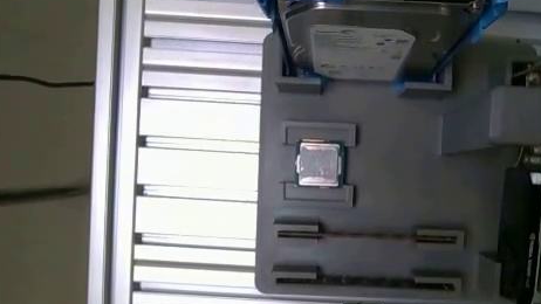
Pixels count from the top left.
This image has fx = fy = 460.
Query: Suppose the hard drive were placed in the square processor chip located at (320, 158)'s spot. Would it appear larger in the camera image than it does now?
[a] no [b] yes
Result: [a]
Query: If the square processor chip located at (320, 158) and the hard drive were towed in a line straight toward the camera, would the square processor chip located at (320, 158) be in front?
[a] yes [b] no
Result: [b]
